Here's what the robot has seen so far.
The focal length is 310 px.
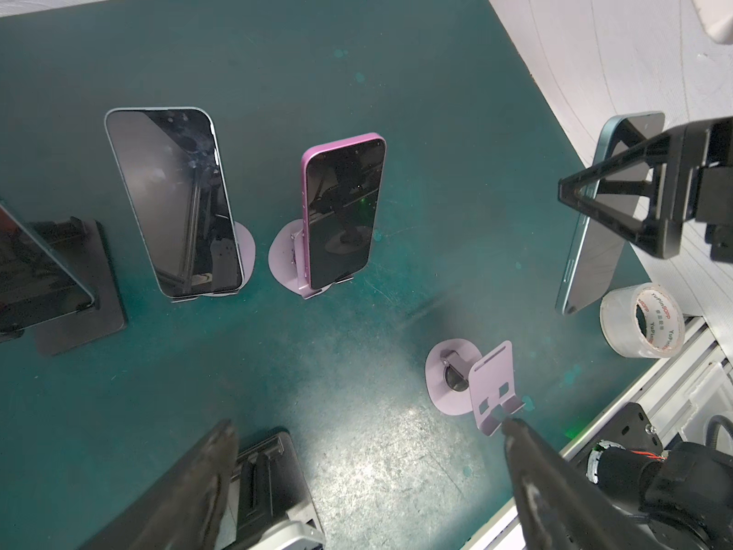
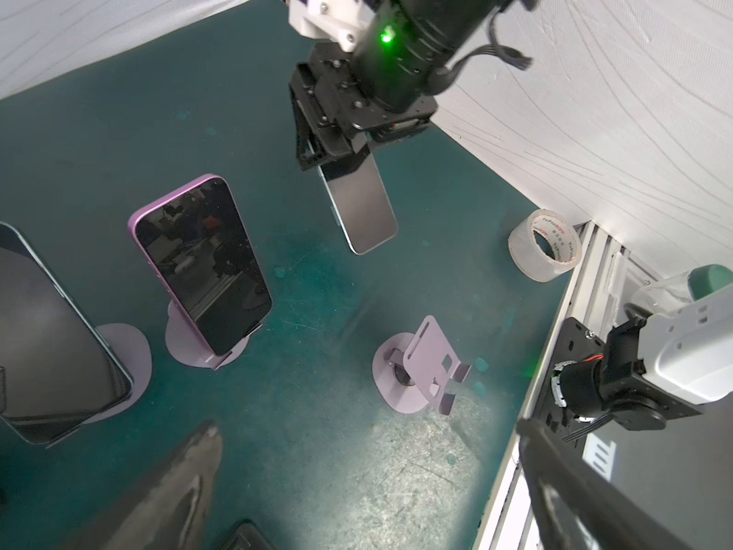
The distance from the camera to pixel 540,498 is 88 mm.
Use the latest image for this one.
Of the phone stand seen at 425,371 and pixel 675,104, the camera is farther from pixel 675,104.
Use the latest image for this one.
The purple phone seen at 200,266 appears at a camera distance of 236 mm.
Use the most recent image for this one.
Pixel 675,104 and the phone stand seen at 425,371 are 466 mm apart.
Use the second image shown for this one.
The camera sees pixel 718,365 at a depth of 249 mm.
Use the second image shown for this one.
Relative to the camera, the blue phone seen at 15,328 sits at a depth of 212 mm.
